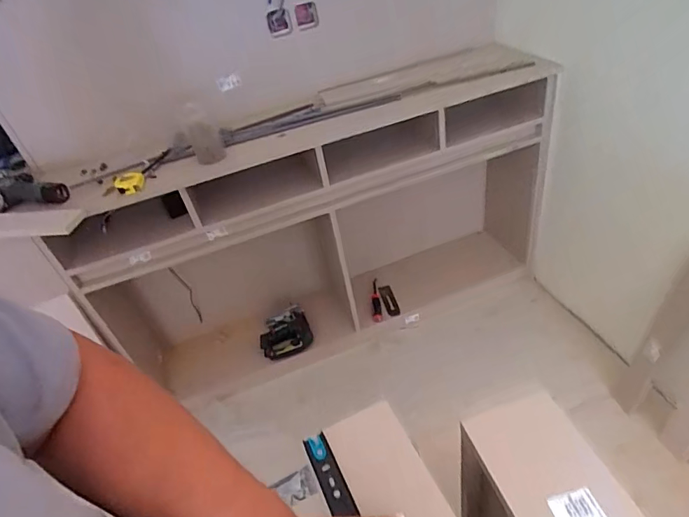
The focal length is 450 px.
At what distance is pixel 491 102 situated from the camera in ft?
4.779

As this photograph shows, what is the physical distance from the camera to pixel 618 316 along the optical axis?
1.803 metres

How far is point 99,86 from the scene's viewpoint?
1.140 m

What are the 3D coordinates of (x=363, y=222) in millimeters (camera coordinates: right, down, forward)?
(69, -129, 1615)

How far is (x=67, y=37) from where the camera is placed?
1061mm

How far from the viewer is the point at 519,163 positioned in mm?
1692

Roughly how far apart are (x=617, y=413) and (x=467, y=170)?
95.0cm

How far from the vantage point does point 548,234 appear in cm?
185.2

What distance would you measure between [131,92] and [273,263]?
2.641 ft

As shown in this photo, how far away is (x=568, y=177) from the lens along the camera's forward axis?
1.753 metres

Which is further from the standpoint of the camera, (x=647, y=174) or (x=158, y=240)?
(x=647, y=174)

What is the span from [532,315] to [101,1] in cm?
171.3

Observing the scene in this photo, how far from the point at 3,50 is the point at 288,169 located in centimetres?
81.8

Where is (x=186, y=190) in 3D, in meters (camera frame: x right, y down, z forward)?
(-0.450, -0.193, 1.289)

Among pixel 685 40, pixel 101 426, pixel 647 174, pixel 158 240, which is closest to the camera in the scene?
pixel 101 426

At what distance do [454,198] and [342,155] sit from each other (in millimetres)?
508

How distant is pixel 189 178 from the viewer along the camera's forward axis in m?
1.253

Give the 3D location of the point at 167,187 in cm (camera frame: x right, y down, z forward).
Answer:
(-48.7, -19.6, 124.3)

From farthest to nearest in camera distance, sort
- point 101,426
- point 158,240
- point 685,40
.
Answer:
point 685,40, point 158,240, point 101,426

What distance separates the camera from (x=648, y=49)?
147.5cm

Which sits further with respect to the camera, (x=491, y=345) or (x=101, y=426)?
(x=491, y=345)

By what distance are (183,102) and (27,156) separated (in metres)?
0.749
